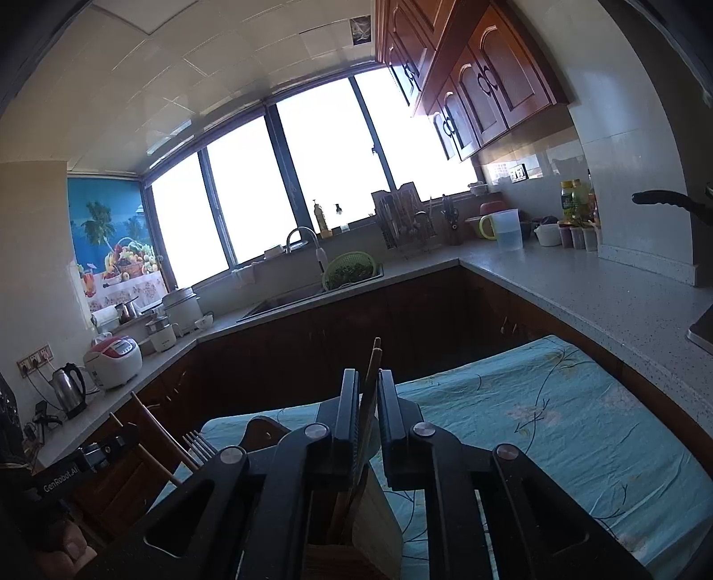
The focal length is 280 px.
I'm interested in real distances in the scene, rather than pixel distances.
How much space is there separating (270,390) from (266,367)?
0.462 ft

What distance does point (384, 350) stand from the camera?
4.221 ft

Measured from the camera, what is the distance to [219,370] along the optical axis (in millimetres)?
1365

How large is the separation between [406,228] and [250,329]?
991 mm

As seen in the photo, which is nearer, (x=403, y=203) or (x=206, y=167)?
(x=403, y=203)

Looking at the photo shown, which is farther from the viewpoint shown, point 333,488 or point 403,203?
point 403,203

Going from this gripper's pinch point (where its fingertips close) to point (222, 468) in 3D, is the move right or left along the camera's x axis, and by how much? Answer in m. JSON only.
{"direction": "left", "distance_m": 0.037}

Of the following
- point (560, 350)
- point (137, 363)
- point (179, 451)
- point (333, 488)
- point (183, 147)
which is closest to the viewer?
point (333, 488)

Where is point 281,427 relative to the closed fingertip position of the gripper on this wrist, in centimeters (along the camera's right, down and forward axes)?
(-6.1, 5.3, 5.4)

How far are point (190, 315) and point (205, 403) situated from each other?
63.9 centimetres

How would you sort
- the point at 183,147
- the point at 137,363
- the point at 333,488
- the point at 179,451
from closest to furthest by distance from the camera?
the point at 333,488 → the point at 179,451 → the point at 137,363 → the point at 183,147

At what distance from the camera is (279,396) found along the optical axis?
1.39 metres

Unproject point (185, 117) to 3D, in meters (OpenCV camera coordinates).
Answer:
(-1.280, -1.367, 1.320)

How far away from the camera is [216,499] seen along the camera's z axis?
44mm

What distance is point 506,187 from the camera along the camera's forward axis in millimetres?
1435

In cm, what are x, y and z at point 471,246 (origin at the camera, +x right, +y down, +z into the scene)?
(55.3, -30.0, 128.9)

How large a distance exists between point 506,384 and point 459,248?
3.493ft

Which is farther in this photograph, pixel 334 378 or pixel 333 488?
pixel 334 378

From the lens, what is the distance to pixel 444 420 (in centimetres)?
36.4

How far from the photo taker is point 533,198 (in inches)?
46.22

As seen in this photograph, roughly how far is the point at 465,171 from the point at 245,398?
205.0cm

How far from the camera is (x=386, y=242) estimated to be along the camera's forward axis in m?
1.53

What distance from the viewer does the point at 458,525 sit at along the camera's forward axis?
39 millimetres

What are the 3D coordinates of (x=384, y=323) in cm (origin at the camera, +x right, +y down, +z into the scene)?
(10.1, 7.9, 124.9)

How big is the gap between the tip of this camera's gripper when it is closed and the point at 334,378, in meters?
1.26

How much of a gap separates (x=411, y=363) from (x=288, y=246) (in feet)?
3.49

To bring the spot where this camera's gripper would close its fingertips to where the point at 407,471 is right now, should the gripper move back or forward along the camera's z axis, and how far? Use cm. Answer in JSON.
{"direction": "back", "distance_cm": 6.6}
